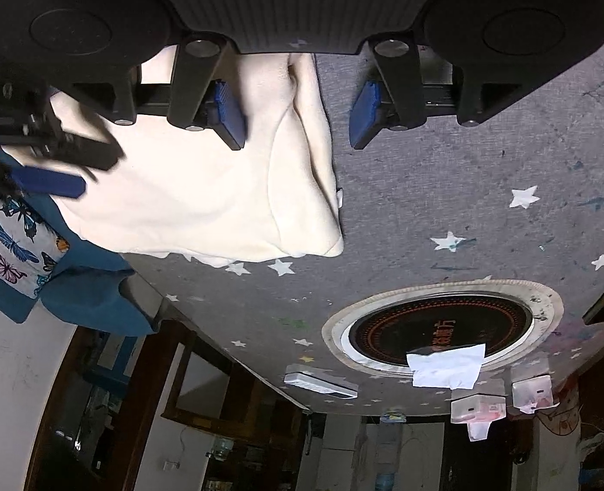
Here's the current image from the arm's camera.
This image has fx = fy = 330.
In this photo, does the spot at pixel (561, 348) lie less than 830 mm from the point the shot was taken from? yes
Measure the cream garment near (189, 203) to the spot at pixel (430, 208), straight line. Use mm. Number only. 159
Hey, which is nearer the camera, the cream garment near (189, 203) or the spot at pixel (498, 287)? cream garment near (189, 203)
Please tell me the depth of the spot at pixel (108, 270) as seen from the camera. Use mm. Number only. 1044
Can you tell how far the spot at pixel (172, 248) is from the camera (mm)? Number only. 249
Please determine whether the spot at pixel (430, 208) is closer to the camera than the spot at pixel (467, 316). yes
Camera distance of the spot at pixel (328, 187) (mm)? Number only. 186
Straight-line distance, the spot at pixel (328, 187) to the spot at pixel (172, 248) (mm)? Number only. 141
